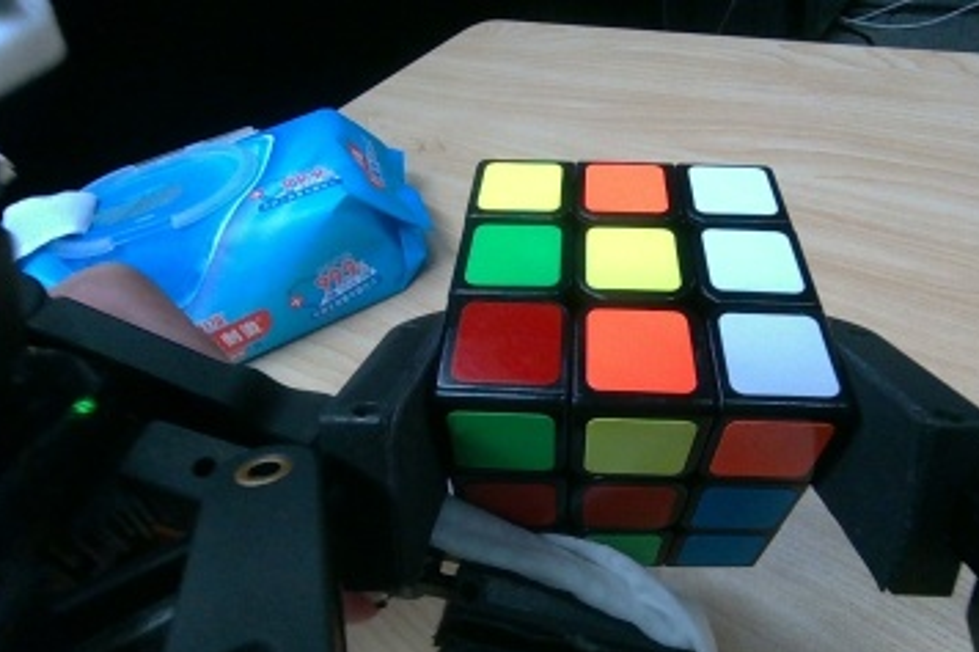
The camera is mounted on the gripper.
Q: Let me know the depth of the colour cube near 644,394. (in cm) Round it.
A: About 7 centimetres.
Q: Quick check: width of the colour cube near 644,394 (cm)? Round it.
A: About 5 centimetres.
